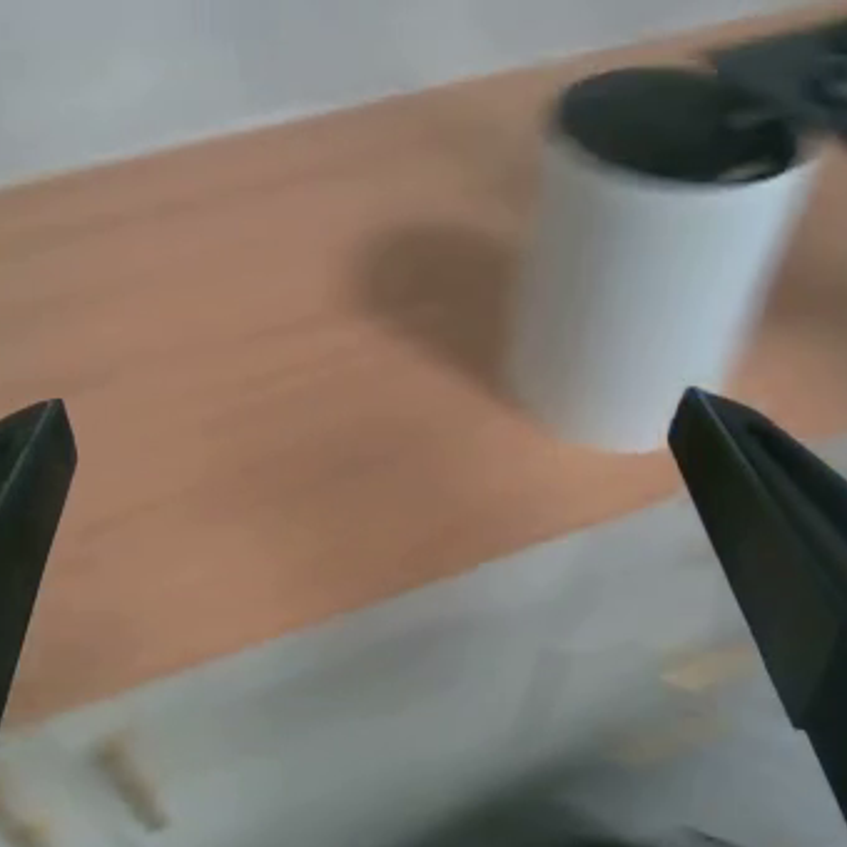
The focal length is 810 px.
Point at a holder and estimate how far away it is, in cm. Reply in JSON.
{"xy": [646, 250], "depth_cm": 41.8}
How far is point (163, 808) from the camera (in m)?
0.647
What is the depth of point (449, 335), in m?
0.618
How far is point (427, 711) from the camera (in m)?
0.698
